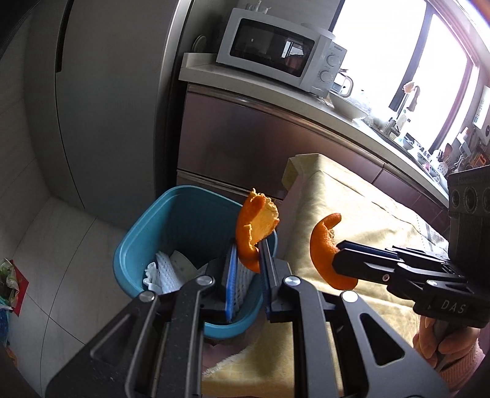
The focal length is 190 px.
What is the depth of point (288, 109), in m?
0.47
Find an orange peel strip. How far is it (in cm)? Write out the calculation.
Position in the image: (257, 220)
Opposite edges: (241, 262), (266, 197)
Size in the image = √((266 − 241)² + (262 − 197)²) = 70 px
Physical size ≈ 4.5 cm
Distance = focal length × physical size / size in the image = 190 × 4.5 / 70 = 12.2 cm
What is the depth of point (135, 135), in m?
0.47
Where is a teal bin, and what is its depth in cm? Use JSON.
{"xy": [191, 220], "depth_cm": 32.1}
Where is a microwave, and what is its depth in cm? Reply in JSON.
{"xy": [298, 55], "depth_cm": 50.6}
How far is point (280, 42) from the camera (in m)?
0.48
